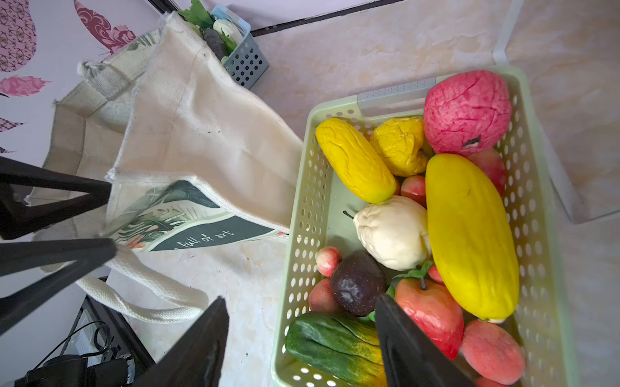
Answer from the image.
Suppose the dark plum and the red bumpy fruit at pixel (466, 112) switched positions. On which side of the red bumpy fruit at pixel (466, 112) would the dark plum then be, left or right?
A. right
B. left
A.
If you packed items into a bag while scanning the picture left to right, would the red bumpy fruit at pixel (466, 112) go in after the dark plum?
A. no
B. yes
B.
